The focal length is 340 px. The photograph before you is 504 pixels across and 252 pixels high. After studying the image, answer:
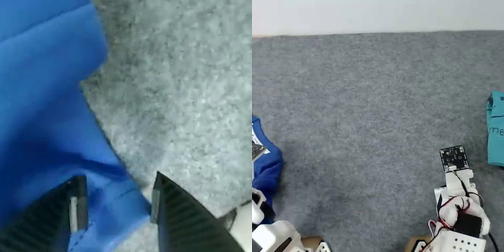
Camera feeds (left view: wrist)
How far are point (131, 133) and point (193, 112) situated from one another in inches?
0.99

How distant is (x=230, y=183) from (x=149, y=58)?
71 millimetres

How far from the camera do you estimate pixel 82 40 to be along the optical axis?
0.287ft

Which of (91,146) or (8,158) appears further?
(91,146)

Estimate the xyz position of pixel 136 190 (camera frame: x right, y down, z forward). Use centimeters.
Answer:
(0.4, 2.6, 13.5)

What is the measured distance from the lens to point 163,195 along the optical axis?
11.6 cm

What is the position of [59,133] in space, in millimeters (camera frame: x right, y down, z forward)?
(-22, 2, 112)

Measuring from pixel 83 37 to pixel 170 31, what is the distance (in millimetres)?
38

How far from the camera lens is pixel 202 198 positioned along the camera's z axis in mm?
150

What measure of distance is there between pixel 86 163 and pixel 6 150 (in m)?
0.034

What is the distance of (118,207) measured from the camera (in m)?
0.132

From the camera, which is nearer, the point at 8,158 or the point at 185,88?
the point at 8,158

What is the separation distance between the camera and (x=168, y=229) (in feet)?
0.326

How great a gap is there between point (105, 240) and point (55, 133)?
0.166 feet

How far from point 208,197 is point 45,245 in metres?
0.083

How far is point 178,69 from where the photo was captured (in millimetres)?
120

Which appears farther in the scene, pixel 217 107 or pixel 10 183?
pixel 217 107

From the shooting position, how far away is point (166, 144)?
0.133m

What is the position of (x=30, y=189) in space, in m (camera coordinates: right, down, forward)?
(-0.033, 0.022, 0.114)

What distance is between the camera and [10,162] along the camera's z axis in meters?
0.102

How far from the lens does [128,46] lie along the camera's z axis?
0.364ft
